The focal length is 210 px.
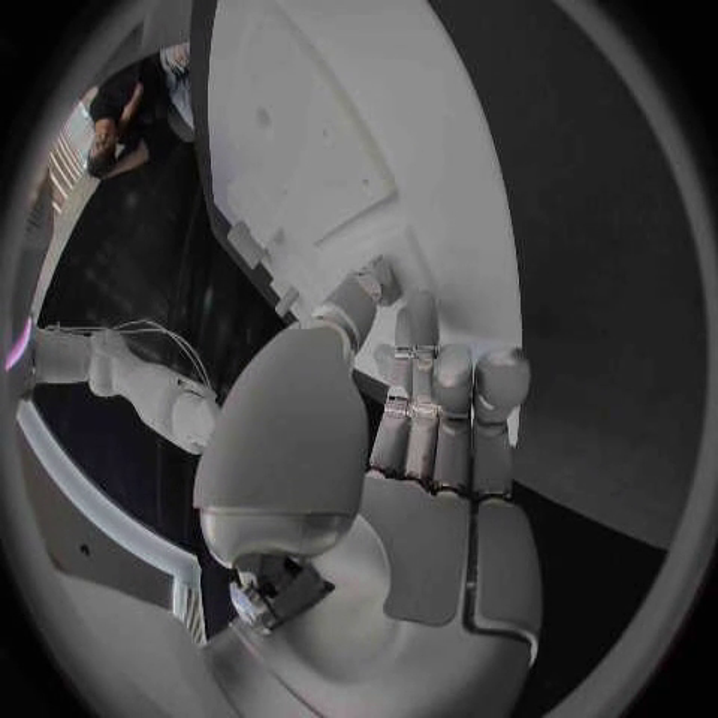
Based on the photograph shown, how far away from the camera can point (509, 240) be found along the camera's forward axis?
0.069 meters

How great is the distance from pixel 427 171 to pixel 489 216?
0.102ft

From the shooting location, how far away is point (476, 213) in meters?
0.071

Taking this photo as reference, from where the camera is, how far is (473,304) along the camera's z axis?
0.355 feet

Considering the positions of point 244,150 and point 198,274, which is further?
point 198,274

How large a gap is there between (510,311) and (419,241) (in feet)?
0.194

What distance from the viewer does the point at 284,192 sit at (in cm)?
13.8

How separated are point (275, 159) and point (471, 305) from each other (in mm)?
157

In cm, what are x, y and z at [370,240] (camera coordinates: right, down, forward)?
(0.6, -6.4, 12.6)

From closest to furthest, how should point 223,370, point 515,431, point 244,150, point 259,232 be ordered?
1. point 244,150
2. point 515,431
3. point 259,232
4. point 223,370

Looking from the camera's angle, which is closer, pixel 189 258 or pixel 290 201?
pixel 290 201

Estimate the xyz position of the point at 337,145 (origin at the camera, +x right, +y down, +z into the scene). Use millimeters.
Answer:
(-12, -87, 81)

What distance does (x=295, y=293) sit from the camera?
26.7 cm

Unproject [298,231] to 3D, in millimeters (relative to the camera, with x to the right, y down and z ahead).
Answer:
(-59, -97, 172)

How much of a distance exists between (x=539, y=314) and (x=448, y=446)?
7.5cm

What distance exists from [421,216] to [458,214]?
0.020 m

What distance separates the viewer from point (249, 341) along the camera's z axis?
1252mm

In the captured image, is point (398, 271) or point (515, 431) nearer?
point (398, 271)

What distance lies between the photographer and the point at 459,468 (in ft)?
0.255

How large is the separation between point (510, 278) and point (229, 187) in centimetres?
25.2

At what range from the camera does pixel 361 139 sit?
7.3cm

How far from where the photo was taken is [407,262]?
0.377 feet

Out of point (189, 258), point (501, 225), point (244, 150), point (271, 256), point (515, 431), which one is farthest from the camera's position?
point (189, 258)
